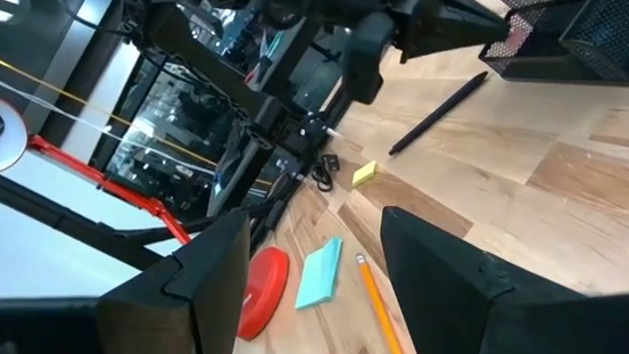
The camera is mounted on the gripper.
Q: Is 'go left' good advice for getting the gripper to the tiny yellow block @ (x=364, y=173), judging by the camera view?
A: no
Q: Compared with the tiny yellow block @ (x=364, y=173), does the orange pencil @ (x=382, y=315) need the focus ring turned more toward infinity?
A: no
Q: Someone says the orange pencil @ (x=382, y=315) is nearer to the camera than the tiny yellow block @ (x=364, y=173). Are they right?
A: yes
